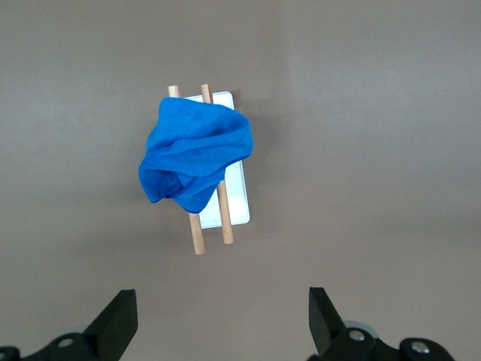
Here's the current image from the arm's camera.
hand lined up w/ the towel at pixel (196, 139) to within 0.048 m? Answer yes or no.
No
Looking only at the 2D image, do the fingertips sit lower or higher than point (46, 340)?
Higher
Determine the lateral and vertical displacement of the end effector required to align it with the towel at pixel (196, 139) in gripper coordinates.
0.048 m left / 0.100 m up
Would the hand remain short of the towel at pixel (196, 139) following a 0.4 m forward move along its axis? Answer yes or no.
No
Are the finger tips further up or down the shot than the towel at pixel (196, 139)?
Down
